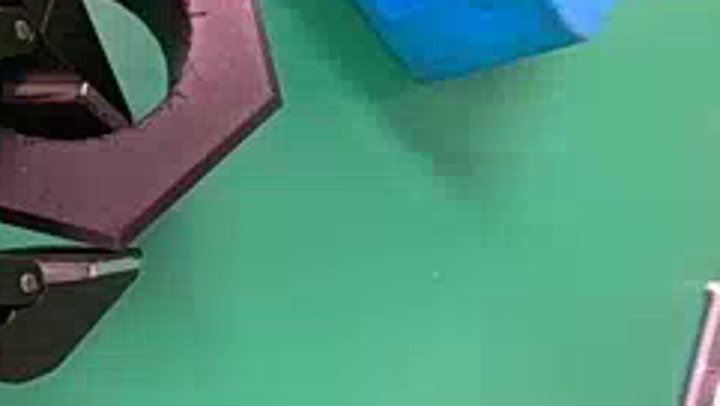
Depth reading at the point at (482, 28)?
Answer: Roughly 287mm from the viewpoint.
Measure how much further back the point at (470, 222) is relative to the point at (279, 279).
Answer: by 80mm
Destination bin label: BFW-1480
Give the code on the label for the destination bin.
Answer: BFW-1480
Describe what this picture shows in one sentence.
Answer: A dark reddish hexagonal ring sits by black gripper fingers at the left, above a green surface with part of a blue object at the top and a pinkish item at the right edge.
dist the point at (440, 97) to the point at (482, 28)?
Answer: approx 75mm
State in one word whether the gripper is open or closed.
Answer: Open
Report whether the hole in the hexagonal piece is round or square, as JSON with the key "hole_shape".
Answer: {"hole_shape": "round"}
